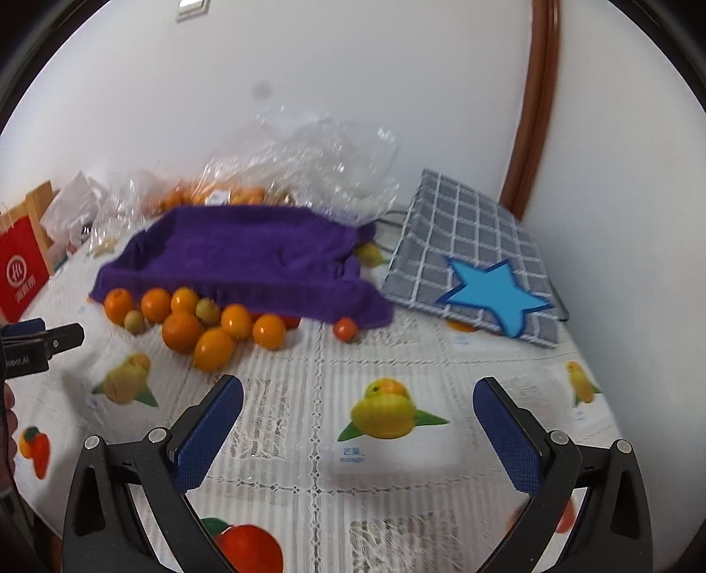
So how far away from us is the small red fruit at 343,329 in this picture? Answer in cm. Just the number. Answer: 25.5
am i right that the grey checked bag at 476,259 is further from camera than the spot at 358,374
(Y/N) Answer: Y
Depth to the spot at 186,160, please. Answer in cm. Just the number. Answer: 49.7
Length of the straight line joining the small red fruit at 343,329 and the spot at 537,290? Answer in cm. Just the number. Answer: 28.0
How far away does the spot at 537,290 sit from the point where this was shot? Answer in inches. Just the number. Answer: 12.8
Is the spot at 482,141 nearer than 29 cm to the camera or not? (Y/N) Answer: N
